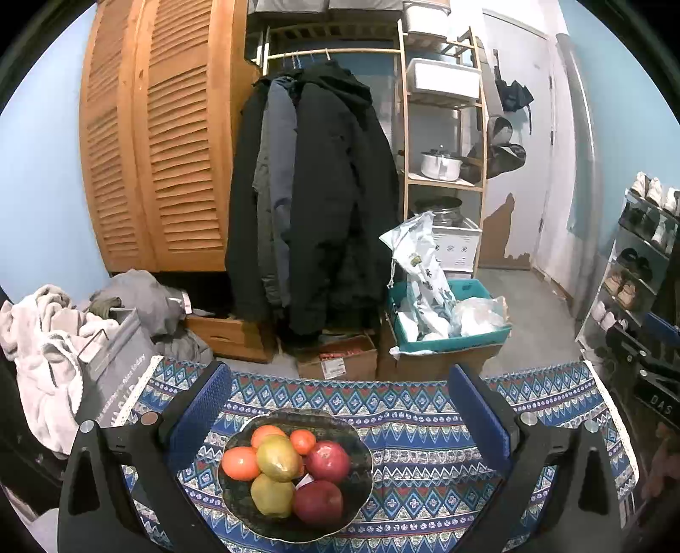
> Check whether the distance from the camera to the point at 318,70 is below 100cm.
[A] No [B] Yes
[B]
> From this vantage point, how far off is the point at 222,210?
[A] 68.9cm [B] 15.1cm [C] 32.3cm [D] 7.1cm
[A]
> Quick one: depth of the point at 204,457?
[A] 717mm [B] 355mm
[B]
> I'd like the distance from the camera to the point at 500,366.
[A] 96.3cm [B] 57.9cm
[A]
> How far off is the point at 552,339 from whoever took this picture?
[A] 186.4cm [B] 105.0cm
[B]
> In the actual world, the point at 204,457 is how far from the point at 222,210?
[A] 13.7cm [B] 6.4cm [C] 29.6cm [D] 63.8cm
[D]
